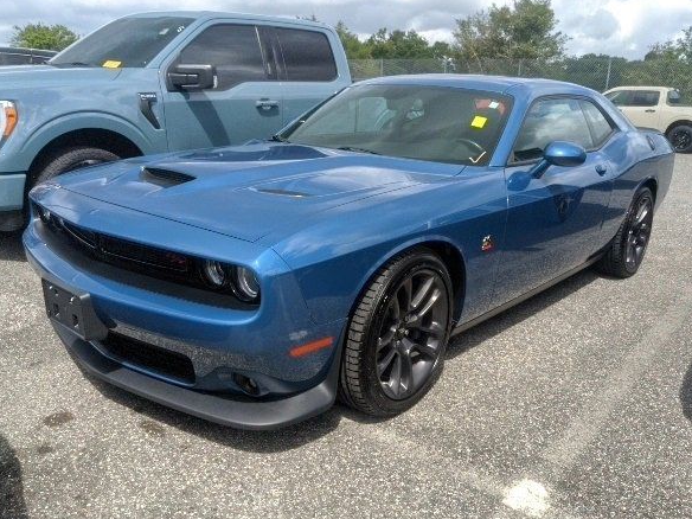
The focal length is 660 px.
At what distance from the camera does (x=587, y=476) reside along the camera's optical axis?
2388mm

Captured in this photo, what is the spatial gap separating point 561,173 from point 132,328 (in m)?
2.33

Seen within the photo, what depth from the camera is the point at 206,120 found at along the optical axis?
16.8 ft

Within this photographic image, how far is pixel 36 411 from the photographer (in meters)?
2.69

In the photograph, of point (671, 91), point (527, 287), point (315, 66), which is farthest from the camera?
point (671, 91)

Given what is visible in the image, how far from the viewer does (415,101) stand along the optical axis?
3.60 meters

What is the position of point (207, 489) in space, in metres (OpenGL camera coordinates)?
(-0.47, -0.78, -2.23)

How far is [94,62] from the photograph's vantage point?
5.05 meters

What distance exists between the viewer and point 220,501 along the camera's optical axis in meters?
2.18

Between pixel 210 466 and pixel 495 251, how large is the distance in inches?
61.5

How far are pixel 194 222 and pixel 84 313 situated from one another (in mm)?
526

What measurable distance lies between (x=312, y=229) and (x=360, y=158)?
1108 millimetres

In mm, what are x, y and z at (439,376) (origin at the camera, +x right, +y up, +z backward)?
(426, -535, -3013)

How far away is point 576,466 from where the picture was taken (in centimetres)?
245

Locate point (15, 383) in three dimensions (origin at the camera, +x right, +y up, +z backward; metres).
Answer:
(-1.45, -0.54, -2.91)

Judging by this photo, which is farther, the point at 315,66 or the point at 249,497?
the point at 315,66

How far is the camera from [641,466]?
246cm

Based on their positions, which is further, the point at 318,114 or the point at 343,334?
the point at 318,114

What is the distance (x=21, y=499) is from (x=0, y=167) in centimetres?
267

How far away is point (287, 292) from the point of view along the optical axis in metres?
2.10

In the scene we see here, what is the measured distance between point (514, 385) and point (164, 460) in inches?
63.3

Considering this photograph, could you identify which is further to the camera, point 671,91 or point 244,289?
point 671,91

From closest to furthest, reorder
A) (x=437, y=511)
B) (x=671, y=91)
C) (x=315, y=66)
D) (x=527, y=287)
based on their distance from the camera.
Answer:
(x=437, y=511) → (x=527, y=287) → (x=315, y=66) → (x=671, y=91)
